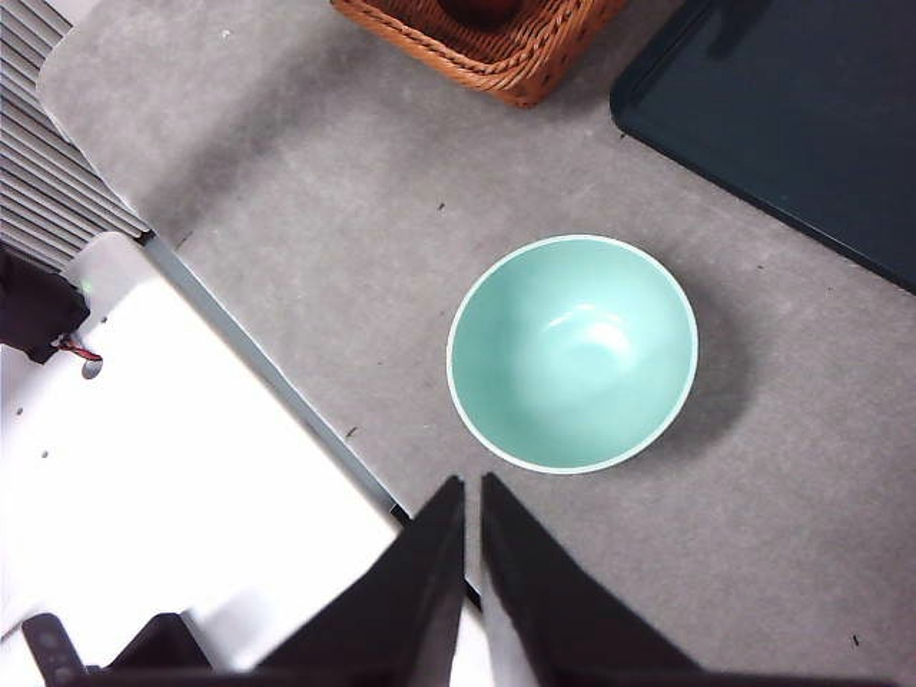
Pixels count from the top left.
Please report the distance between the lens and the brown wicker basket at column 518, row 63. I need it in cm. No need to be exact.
37cm

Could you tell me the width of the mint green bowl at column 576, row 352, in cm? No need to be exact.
12cm

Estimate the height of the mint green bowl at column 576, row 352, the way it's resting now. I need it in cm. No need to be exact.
4cm

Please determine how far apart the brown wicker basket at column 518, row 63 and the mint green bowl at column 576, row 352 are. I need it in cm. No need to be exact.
17cm

